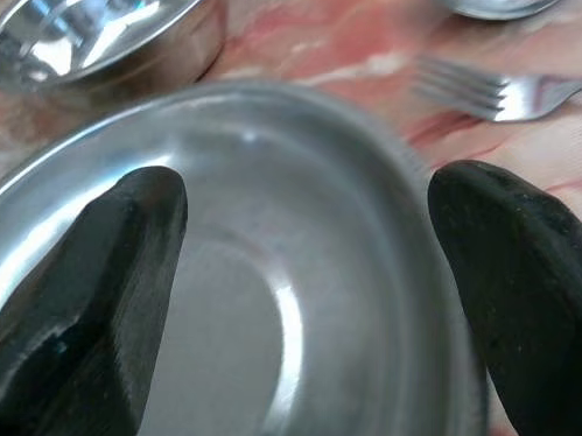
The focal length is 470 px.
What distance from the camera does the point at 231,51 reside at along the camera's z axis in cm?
23.8

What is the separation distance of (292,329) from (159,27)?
0.126 meters

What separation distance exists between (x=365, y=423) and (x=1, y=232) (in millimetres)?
153

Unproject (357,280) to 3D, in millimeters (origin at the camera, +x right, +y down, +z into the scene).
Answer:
(19, 18, 138)

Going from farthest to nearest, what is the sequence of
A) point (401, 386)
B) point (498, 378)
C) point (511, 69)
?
point (511, 69) > point (401, 386) > point (498, 378)

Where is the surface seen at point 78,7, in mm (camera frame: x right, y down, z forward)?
(-122, -121, 261)

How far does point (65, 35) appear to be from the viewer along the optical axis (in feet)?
0.846

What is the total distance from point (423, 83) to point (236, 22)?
0.128m

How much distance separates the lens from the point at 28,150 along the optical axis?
0.248 m

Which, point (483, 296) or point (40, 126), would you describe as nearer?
point (483, 296)

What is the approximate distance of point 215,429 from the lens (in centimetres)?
13.5

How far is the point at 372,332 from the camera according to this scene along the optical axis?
12.7 cm

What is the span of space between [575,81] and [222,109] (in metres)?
0.119

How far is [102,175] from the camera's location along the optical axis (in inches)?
7.40

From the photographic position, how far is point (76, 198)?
0.189 metres

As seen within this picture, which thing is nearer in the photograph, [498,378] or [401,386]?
[498,378]

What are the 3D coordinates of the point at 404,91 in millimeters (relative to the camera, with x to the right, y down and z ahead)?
(43, -48, 178)

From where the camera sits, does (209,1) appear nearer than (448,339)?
No

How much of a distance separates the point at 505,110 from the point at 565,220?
9.6 centimetres

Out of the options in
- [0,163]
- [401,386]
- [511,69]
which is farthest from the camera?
[0,163]

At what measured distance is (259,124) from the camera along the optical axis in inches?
6.50

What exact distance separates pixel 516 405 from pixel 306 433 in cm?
6.5

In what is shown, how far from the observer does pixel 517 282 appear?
0.233 feet
